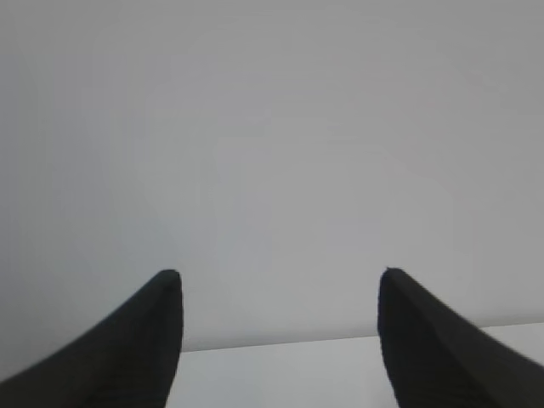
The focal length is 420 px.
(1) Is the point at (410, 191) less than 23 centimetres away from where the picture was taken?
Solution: No
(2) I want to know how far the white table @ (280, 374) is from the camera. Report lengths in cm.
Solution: 56.1 centimetres
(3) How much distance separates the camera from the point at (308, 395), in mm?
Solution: 524 millimetres
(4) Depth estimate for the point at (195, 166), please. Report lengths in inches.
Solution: 19.7 inches
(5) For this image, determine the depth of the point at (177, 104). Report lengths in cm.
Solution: 46.7 centimetres
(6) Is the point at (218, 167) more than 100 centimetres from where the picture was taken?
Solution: No
